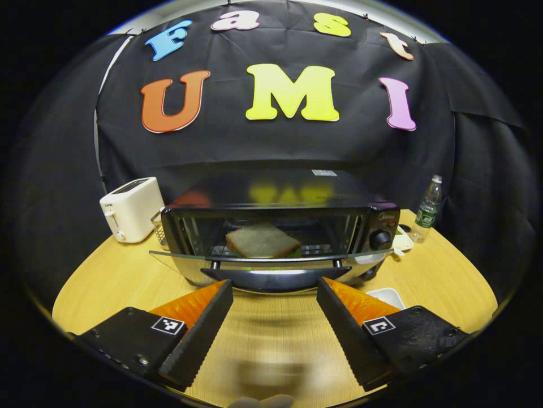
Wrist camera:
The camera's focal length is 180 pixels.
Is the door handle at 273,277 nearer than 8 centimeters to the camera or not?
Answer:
nope
